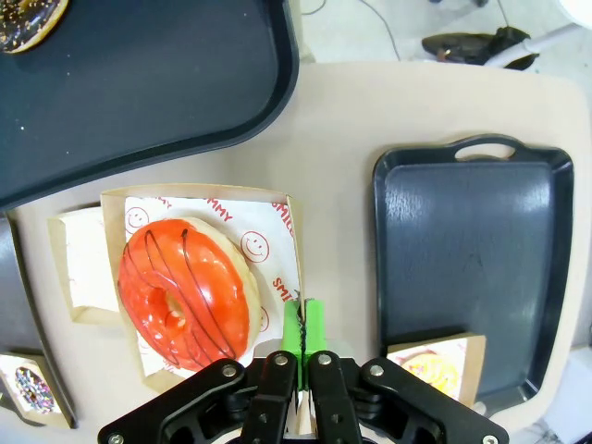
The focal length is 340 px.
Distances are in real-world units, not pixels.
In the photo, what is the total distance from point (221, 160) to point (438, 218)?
0.252 m

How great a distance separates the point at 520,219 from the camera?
36.5 centimetres

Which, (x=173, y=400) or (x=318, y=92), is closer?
(x=173, y=400)

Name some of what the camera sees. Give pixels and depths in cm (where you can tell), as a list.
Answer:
- red donut [185, 296]: 14.4 cm
- lifted box [294, 245]

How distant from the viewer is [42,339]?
39.1cm

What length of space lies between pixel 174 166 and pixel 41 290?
0.951 ft

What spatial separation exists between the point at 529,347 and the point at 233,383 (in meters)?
0.499

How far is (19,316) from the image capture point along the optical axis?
0.385 metres

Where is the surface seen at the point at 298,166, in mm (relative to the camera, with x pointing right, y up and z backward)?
(-2, 67, -353)

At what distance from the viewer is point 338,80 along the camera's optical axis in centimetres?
33.2

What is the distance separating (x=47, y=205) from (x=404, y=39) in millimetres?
1296

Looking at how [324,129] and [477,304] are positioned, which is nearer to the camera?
[324,129]

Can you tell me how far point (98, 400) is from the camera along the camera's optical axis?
1.382 ft

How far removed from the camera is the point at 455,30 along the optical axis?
1115 millimetres

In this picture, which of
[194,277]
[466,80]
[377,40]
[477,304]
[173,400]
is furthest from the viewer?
[377,40]

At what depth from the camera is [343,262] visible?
14.77 inches

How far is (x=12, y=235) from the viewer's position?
0.350 m

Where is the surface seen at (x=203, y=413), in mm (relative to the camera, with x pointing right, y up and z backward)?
(-29, -54, -86)
